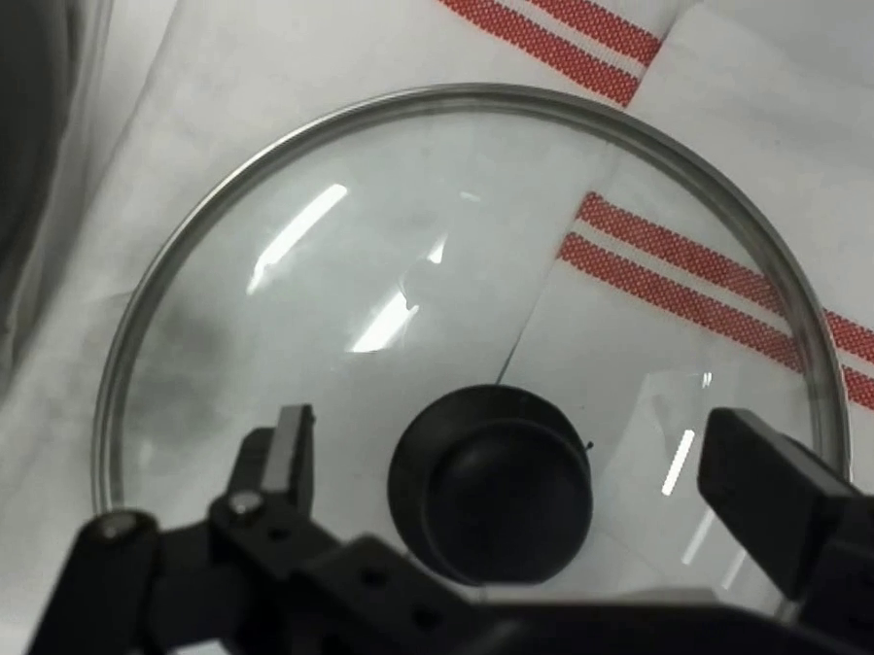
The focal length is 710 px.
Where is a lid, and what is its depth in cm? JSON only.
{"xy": [380, 285], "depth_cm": 24.6}
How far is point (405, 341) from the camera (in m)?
0.25
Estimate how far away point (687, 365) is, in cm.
25.0
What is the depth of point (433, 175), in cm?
24.5
